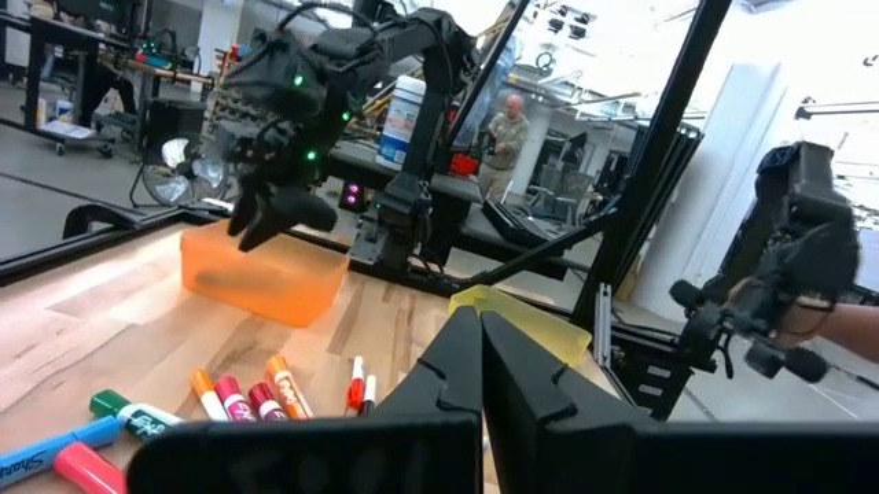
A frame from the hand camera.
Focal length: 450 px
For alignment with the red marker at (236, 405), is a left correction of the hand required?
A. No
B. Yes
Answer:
B. Yes
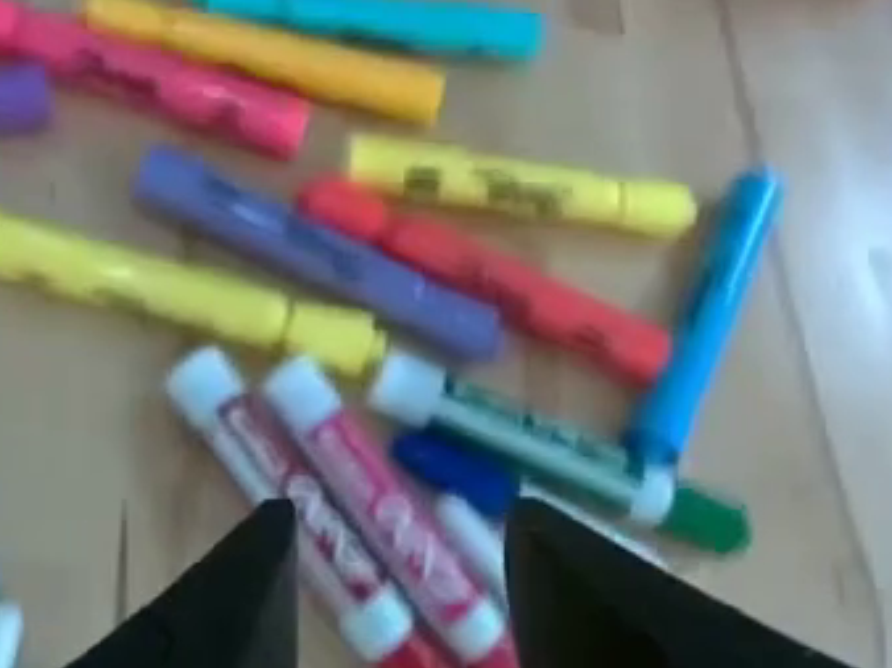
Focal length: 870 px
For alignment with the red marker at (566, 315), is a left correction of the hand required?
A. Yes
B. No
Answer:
B. No
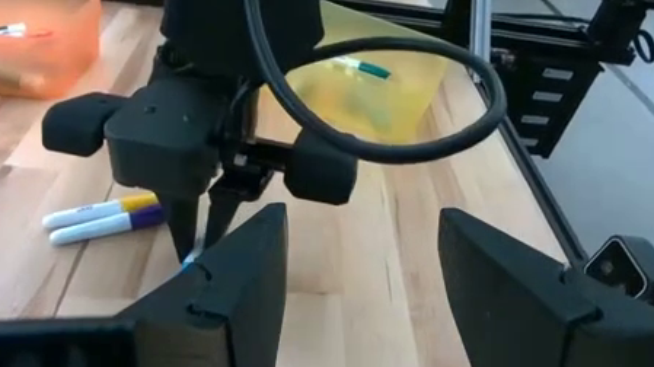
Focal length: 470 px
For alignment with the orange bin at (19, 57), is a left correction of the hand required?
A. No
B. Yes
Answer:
B. Yes
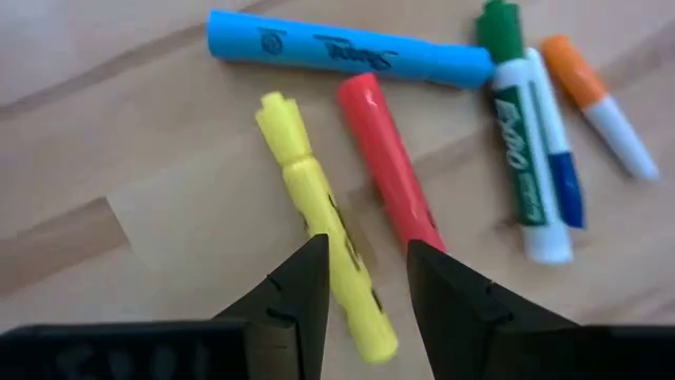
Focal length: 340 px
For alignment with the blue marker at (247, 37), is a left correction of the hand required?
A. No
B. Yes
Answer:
B. Yes
